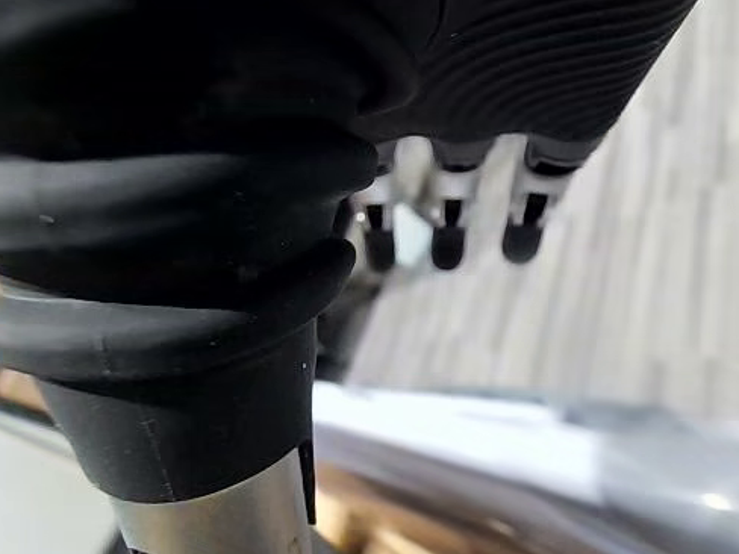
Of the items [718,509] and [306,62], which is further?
[718,509]

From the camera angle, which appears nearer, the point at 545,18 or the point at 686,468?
the point at 545,18

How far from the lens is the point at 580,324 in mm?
777

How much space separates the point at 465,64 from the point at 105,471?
0.269ft

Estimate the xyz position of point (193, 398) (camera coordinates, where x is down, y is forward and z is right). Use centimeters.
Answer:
(1.8, 6.6, -2.6)

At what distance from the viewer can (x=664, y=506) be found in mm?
100

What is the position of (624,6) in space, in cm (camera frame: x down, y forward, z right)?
(-3.6, 6.4, 3.5)

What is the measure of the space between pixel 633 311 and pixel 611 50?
2.480 ft

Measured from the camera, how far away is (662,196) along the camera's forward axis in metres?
0.772

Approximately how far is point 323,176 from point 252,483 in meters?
0.053

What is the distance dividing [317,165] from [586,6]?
1.64 inches

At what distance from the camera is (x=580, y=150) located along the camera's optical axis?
11.1 centimetres

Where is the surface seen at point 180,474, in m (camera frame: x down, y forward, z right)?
(0.031, 0.070, -0.029)

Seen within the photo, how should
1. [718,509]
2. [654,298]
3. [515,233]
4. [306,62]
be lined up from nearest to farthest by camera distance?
[306,62] < [718,509] < [515,233] < [654,298]

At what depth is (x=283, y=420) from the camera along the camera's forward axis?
3.09 inches

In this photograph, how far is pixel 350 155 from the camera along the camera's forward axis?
0.219ft

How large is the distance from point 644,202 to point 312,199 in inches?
34.76

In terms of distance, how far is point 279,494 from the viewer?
8.2cm

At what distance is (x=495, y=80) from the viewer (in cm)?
7.5

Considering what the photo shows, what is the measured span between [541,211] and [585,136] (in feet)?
0.196

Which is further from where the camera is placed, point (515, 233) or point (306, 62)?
point (515, 233)

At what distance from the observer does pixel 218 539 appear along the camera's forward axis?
7.7cm

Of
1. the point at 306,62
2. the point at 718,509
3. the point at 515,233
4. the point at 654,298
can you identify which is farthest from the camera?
the point at 654,298
